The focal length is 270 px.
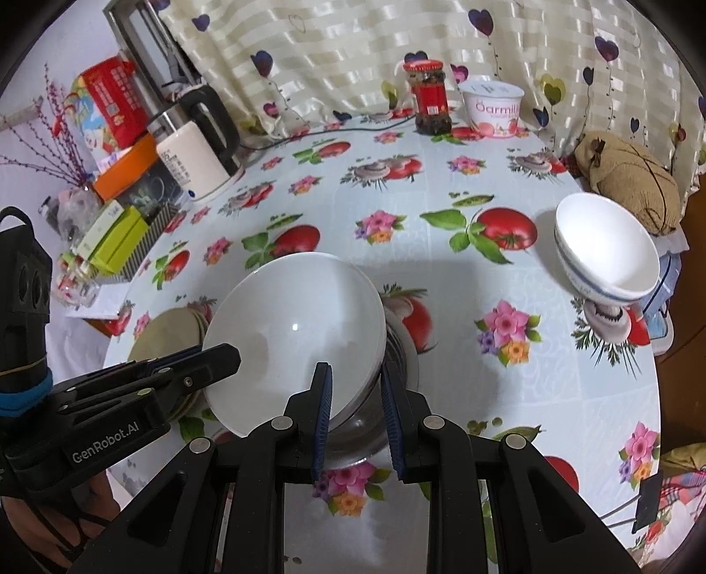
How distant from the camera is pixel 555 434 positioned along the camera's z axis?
137 millimetres

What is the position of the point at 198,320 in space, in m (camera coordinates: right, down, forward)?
(-0.170, 0.023, 0.266)

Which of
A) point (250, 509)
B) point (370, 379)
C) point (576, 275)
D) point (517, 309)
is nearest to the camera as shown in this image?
point (250, 509)

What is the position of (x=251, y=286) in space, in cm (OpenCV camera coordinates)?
(-6.8, -0.9, 17.3)

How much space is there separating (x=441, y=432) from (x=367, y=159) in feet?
1.36

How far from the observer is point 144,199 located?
0.54 meters

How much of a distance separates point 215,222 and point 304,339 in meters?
0.36

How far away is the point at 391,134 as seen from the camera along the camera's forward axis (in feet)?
1.41

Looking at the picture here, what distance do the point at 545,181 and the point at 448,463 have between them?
14.51 inches

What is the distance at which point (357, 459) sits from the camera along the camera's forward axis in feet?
0.46

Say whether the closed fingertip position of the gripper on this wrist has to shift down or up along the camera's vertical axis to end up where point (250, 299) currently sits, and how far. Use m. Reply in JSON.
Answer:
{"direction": "up", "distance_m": 0.037}

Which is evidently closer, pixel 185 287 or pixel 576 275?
pixel 576 275

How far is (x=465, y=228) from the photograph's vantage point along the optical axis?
25.9cm

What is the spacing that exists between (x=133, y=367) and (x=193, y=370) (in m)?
0.06

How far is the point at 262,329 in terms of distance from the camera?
0.18 m

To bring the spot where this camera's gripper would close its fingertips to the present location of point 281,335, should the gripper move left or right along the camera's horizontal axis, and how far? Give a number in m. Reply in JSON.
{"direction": "left", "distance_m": 0.051}

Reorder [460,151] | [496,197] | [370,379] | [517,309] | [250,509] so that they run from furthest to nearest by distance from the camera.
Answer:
[460,151] → [496,197] → [517,309] → [370,379] → [250,509]

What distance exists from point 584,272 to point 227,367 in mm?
241

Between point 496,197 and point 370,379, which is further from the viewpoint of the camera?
point 496,197

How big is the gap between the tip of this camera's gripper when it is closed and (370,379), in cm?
1.4

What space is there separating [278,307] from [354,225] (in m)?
0.17

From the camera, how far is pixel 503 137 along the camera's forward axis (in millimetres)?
345

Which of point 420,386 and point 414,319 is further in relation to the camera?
point 414,319

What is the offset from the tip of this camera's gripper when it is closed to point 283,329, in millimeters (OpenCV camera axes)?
(-49, -16, 55)

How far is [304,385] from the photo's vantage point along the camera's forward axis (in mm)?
166

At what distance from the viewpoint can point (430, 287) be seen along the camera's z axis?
235 millimetres

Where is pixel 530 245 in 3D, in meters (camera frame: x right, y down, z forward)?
(0.178, -0.054, 0.225)
